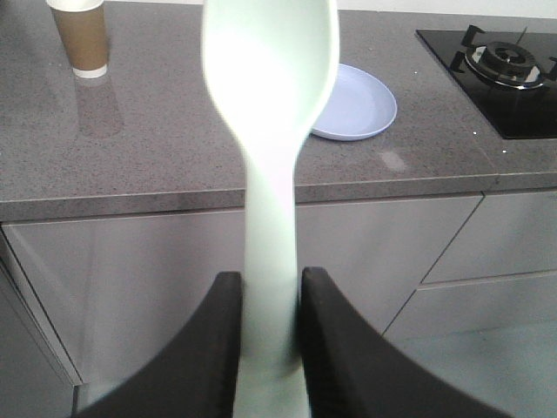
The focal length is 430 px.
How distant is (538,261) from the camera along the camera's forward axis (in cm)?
102.0

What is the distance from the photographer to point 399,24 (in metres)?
1.056

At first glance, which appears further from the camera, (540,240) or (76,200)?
(540,240)

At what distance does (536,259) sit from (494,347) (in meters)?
0.560

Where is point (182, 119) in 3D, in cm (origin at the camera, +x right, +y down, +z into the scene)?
(-14.4, -11.7, 71.7)

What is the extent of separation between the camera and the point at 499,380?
134.6 cm

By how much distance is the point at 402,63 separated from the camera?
0.931 meters

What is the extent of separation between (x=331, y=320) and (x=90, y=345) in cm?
96.9

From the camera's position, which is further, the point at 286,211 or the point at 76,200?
the point at 76,200

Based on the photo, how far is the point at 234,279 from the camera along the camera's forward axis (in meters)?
0.106

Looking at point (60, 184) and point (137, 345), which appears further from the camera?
point (137, 345)

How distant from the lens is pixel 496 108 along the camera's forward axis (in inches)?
33.29

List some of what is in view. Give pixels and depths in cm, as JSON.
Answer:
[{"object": "spoon", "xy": [271, 104], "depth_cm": 12.9}]

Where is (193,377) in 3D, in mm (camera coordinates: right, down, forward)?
(-12, 30, 69)

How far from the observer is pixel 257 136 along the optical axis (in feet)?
0.408

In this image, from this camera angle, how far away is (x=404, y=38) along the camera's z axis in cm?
101.1

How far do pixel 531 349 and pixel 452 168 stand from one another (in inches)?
42.29

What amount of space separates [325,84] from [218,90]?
0.033 meters
